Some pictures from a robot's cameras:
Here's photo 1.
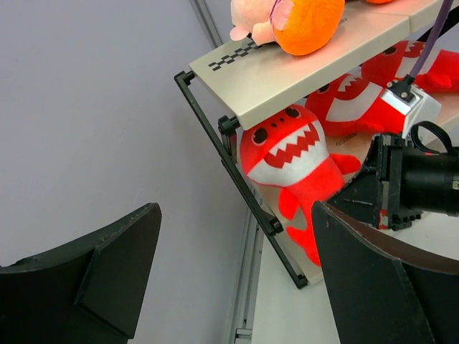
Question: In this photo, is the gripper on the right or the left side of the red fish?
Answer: left

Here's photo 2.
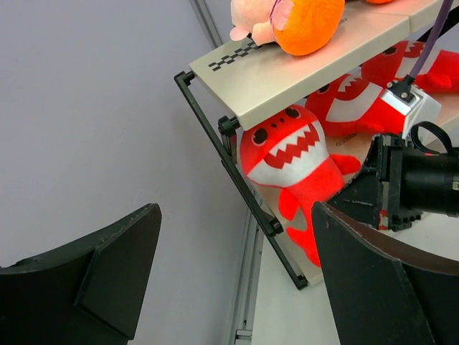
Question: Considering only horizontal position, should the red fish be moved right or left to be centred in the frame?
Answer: left

